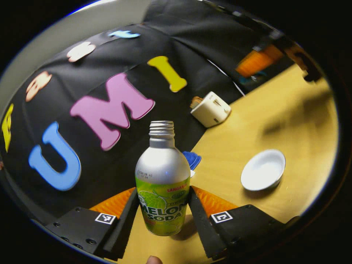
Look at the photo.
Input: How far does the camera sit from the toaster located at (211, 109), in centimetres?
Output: 54.7 cm
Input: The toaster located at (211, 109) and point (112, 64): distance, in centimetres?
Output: 60.5 cm
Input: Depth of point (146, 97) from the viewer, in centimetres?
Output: 52.1 cm
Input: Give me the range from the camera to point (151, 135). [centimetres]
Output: 10.5 cm
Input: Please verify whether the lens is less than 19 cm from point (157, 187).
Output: yes
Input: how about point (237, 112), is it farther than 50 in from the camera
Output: no
